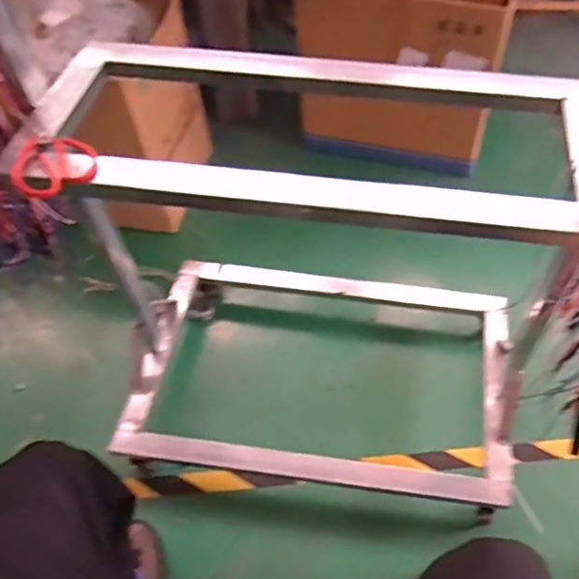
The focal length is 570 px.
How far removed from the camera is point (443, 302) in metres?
1.347

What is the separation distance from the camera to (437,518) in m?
1.095

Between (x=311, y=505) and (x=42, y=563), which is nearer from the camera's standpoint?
(x=42, y=563)

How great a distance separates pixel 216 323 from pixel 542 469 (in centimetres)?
84.2

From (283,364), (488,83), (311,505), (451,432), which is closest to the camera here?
(488,83)

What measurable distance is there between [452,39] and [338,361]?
0.889 metres

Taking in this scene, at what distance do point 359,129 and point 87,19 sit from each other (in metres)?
0.823

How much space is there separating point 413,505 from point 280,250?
0.857 metres

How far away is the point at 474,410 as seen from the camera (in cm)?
129.7

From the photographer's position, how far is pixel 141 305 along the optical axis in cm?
119.9

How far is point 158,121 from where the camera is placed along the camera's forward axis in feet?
4.711

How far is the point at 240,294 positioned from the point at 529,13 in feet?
5.382

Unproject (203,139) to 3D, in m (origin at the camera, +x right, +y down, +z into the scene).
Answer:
(-0.241, -0.431, 1.673)

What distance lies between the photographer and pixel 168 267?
1577 millimetres

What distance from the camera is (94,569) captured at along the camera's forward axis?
2.259 ft

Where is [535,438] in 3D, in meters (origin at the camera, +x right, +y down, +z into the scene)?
(0.502, 0.304, 1.104)

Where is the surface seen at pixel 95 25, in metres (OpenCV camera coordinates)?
(-0.436, -0.601, 1.352)

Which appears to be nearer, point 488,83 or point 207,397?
point 488,83

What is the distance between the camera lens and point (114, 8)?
1.356m

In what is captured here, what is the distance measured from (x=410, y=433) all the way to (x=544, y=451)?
331 millimetres

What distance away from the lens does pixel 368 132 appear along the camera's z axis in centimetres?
179.9

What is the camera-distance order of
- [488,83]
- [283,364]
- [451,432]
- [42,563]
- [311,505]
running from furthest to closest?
1. [283,364]
2. [451,432]
3. [311,505]
4. [488,83]
5. [42,563]

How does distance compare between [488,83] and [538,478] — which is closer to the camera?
[488,83]
